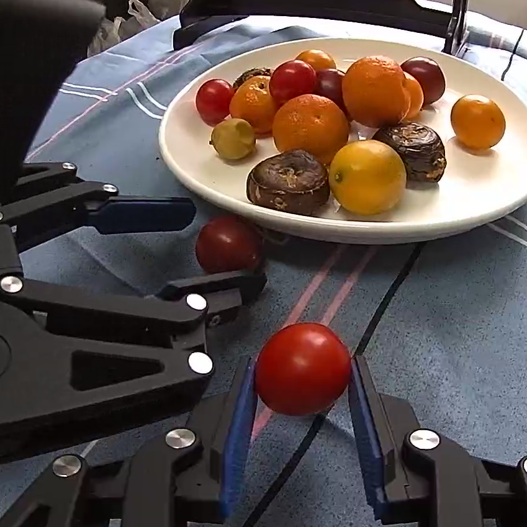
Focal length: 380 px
the bright red tomato at x=303, y=367 - width: 2.9 cm
distance camera to the dark red tomato at x=228, y=244: 16.8 cm
true distance the dark red tomato at x=228, y=244 to the black stand at x=319, y=1: 36.9 cm
